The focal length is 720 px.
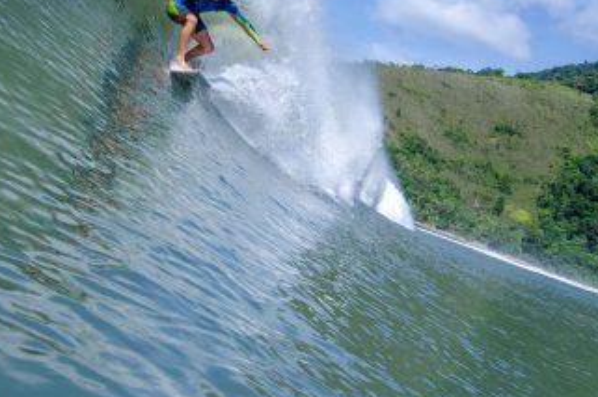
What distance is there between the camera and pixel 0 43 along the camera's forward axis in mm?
9409

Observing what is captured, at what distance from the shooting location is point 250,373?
21.8 feet

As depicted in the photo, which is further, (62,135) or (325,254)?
(325,254)

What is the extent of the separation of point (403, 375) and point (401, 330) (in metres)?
2.50

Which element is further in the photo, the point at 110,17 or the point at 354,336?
the point at 110,17

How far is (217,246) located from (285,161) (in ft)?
50.7

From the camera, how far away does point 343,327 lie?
34.4 feet

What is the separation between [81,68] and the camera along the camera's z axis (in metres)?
11.8

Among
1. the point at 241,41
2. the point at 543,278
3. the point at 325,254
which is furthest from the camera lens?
the point at 543,278

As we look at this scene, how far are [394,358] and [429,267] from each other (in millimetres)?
15899

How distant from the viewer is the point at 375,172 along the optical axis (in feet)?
124

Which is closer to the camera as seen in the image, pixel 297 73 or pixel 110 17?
pixel 110 17

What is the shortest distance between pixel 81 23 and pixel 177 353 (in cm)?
975

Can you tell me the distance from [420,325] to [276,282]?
4.74 m

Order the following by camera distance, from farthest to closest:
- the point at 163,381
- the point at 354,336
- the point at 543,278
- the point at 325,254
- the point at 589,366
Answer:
the point at 543,278 → the point at 589,366 → the point at 325,254 → the point at 354,336 → the point at 163,381

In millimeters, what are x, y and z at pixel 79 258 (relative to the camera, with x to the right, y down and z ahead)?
(-1817, 481, 6178)

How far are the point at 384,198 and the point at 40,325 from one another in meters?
36.8

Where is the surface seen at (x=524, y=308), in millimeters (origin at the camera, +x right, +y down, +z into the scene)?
(8310, 4007, 26795)

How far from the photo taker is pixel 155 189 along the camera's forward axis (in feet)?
31.3

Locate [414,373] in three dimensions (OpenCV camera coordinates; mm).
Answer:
(1661, 2476, 10566)

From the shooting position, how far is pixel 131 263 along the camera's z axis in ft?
22.5

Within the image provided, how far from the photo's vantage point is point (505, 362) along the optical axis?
48.8ft

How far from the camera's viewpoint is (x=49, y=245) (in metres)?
5.99
